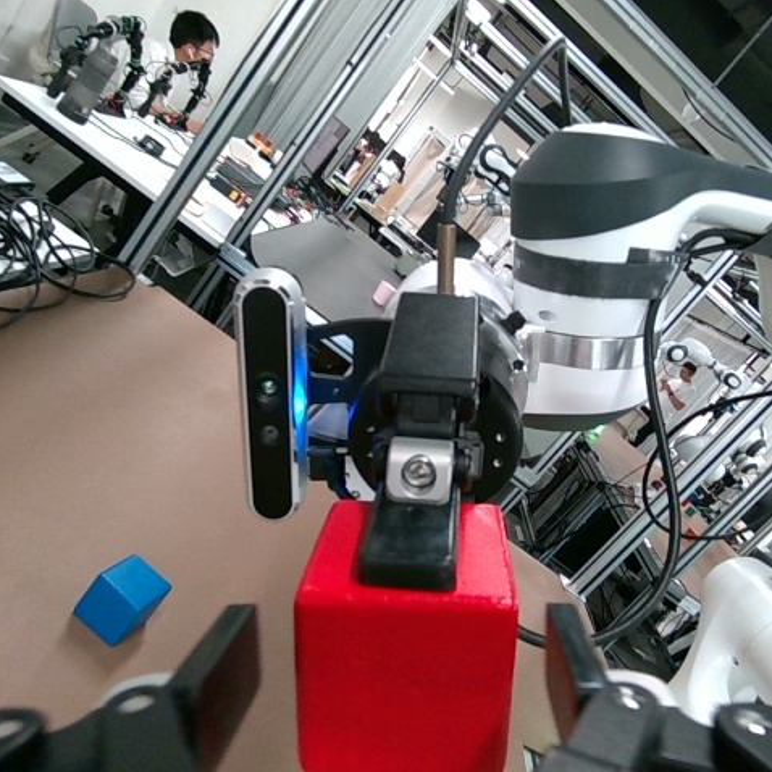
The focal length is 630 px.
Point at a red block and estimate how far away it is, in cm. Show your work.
Pixel: (406, 671)
Edge pixels: (296, 636), (516, 636)
Size in the image = 516 - 296 = 220 px
Physical size ≈ 4.7 cm
Depth = focal length · physical size / size in the image = 630 · 4.7 / 220 = 13.5 cm
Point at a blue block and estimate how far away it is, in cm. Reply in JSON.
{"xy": [130, 590], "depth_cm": 51.4}
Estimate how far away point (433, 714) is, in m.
0.138
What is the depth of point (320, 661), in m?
0.135
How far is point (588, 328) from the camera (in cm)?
36.5
